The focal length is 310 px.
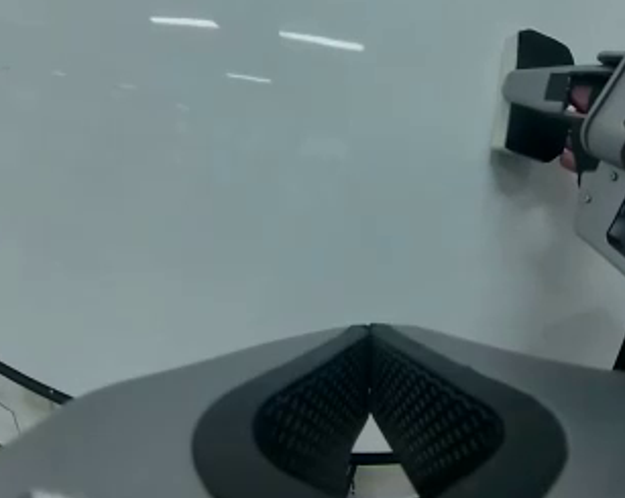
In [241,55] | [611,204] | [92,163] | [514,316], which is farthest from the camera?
[514,316]

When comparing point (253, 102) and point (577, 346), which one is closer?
point (253, 102)

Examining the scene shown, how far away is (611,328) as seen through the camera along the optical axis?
0.959 ft

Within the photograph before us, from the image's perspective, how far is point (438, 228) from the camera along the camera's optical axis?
0.25m

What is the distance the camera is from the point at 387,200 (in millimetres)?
243

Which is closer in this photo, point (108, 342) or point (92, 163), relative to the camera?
point (92, 163)

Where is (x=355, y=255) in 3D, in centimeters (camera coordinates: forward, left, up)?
(25.4, -3.5, -0.6)

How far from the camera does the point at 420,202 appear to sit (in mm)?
243

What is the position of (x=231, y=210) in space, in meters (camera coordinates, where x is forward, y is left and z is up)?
(0.245, 0.065, 0.029)

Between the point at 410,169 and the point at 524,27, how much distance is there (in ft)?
0.63

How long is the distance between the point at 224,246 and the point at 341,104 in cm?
14.7

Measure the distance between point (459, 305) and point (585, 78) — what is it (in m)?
0.22

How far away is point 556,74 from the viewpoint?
13.7cm

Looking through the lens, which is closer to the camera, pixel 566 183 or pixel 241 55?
pixel 241 55

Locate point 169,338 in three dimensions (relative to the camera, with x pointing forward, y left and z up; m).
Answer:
(0.275, 0.127, -0.082)

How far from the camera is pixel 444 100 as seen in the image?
0.22 meters

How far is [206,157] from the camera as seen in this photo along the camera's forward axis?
9.21 inches

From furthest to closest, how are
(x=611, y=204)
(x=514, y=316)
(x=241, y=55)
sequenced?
(x=514, y=316)
(x=241, y=55)
(x=611, y=204)

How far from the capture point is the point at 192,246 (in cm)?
25.3

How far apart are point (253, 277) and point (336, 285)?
0.07m

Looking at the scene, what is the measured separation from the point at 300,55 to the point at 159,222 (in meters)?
0.18

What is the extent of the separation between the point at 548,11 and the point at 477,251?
0.873ft

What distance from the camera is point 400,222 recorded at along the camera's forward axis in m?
0.25
